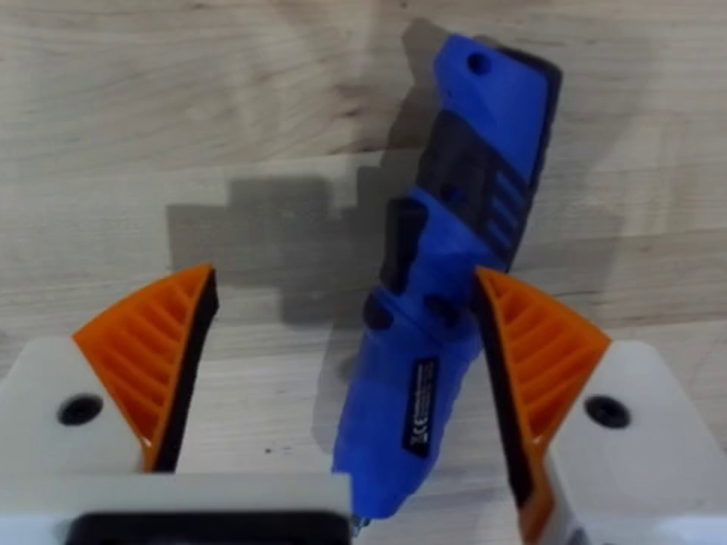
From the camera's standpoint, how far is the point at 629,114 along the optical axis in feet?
0.73

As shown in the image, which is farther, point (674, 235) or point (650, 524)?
point (674, 235)

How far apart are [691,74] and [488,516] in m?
0.24

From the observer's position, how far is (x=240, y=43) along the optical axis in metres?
0.20

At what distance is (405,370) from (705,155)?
0.15 meters

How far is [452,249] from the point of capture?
18.4 centimetres

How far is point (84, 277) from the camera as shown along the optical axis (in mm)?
238

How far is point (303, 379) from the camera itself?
26.6 cm

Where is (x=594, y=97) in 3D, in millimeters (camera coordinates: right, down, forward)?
(89, -68, 220)

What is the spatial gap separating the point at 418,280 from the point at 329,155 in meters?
0.07

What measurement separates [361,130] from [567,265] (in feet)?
0.36

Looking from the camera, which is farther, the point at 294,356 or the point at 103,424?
the point at 294,356

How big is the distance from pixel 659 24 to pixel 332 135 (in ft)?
0.42

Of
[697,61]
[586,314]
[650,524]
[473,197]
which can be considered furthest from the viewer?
[586,314]

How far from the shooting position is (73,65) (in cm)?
20.2

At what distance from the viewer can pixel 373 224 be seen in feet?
0.77

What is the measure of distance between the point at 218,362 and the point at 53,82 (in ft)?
0.45

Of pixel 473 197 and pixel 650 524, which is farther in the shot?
pixel 473 197

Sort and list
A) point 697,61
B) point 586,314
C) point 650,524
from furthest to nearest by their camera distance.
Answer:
point 586,314
point 697,61
point 650,524

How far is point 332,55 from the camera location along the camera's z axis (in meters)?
0.21

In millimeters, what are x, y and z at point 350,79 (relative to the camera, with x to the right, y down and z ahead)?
(-5, -74, 211)

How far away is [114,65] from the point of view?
203 mm

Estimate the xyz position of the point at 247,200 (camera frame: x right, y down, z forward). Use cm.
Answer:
(-4.8, -3.0, 22.8)
